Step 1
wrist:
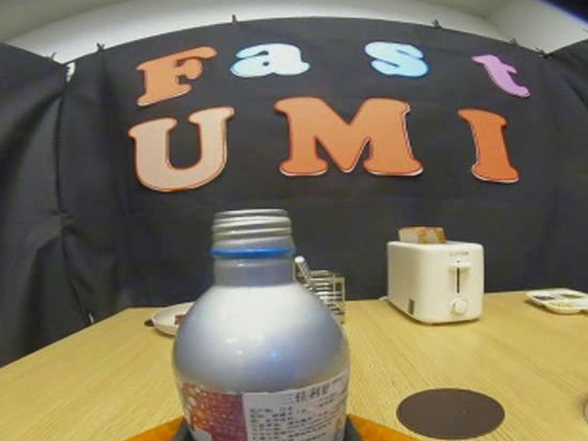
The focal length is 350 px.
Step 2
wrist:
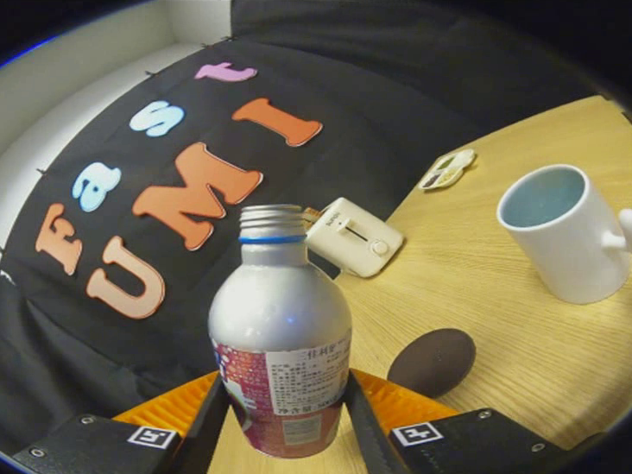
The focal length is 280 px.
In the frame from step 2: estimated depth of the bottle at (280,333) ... 4 inches
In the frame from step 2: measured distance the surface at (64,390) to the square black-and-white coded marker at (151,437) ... 50 inches
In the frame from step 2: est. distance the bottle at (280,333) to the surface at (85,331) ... 52 inches
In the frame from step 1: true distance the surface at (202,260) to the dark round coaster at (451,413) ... 35 inches
